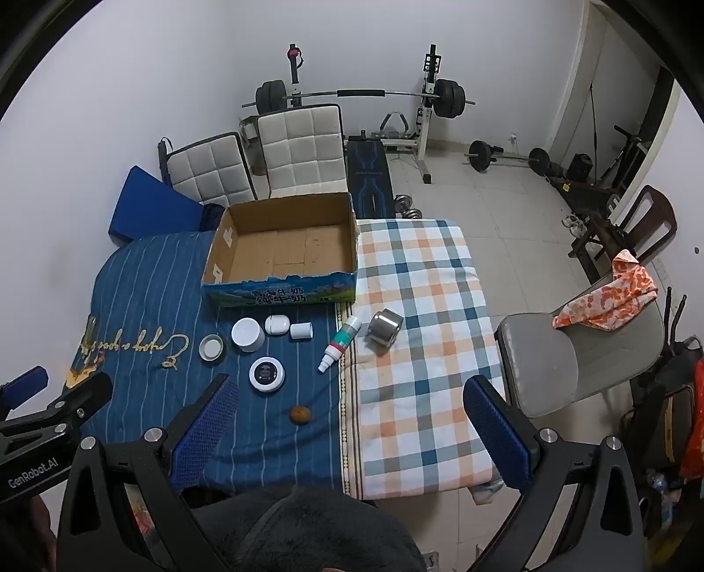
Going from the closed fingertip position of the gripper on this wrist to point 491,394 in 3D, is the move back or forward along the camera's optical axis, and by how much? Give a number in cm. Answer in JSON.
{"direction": "back", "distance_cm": 3.7}

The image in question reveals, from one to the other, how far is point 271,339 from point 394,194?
5.204 ft

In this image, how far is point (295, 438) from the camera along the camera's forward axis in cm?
44.4

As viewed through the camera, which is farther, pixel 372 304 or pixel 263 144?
pixel 263 144

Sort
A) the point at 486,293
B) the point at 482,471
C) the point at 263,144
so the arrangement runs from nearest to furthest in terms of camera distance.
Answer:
the point at 482,471 < the point at 263,144 < the point at 486,293

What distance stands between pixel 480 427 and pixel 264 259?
642mm

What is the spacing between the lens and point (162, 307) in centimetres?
58.7

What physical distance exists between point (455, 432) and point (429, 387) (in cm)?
10.6

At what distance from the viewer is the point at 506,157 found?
206.6 cm

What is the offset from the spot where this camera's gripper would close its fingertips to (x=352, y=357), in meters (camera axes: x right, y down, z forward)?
(0.002, 0.081, 0.399)

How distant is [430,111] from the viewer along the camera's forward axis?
1.609m

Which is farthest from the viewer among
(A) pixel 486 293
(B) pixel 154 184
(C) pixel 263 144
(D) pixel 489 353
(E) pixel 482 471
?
(A) pixel 486 293

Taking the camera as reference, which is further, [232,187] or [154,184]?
[232,187]

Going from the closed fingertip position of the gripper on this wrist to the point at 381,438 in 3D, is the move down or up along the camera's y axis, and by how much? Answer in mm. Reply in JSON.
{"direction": "down", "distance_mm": 221}

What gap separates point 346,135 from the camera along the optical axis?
78.54 inches

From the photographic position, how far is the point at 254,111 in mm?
1648

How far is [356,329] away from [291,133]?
0.987 metres

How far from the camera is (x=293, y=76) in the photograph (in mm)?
1350

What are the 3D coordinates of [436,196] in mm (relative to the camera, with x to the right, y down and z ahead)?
(632, -749, 1816)

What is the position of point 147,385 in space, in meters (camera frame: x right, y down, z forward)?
(-0.479, 0.206, 0.482)

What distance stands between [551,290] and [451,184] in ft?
3.615

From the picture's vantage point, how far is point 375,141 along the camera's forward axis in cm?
183.7

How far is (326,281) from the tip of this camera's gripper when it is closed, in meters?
0.395

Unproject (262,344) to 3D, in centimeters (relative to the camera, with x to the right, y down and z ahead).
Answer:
(-18.7, 9.8, 54.6)

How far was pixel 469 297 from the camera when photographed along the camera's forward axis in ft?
1.939

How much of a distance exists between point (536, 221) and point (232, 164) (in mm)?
2116

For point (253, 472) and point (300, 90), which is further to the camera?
point (300, 90)
